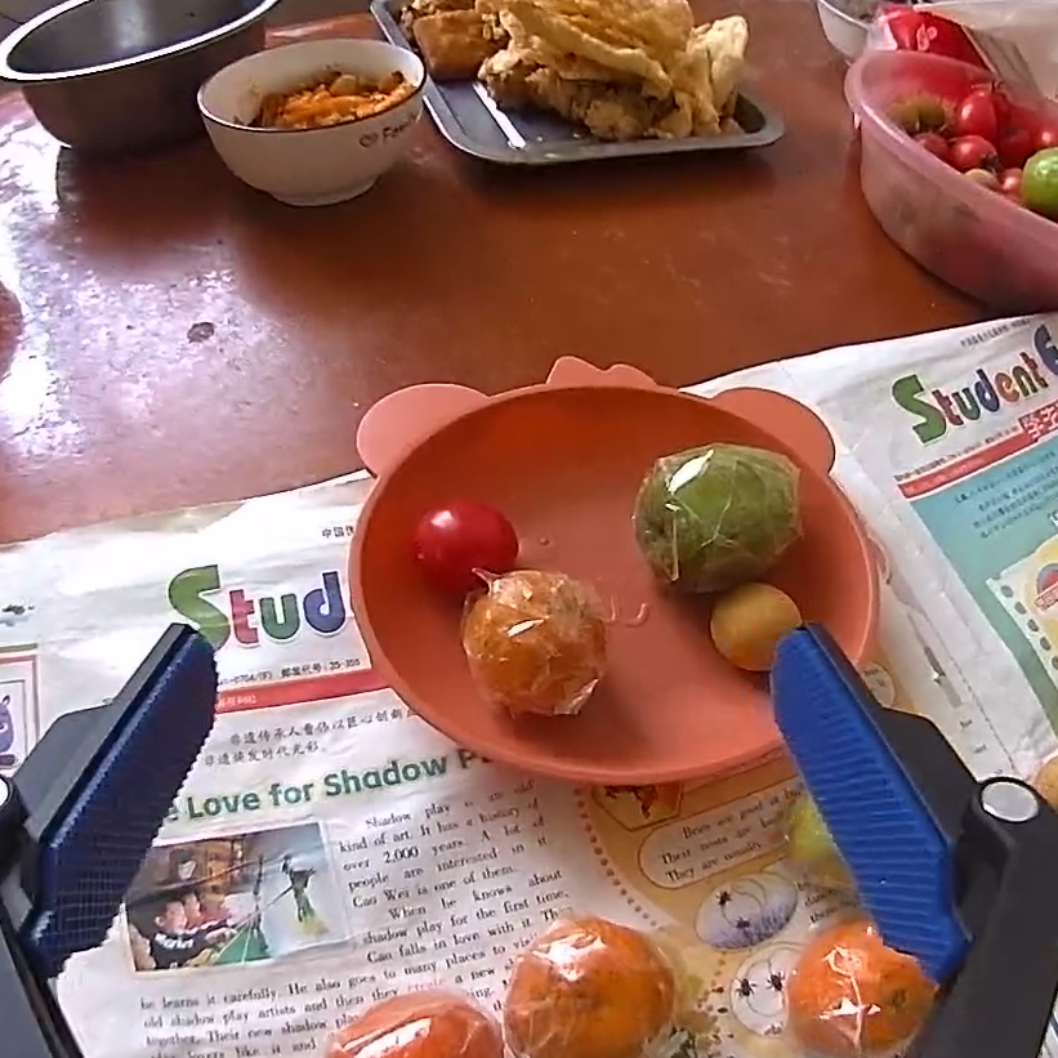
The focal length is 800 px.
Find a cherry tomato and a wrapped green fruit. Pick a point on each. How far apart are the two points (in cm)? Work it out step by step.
Cherry tomato: pixel (463, 545), depth ≈ 22.8 cm
Wrapped green fruit: pixel (718, 516), depth ≈ 22.0 cm
Difference across the image ≈ 7.3 cm
Depth difference = 22.8 − 22.0 = 0.8 cm
Straight-line distance = √(difference across the image² + depth difference²) = √(7.3² + 0.8²) = 7.3 cm
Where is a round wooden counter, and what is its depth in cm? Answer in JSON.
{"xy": [183, 333], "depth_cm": 32.2}
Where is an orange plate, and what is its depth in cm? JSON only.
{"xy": [492, 706], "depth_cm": 20.6}
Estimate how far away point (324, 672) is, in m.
0.223
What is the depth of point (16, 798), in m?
0.067
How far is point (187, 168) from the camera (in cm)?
41.5
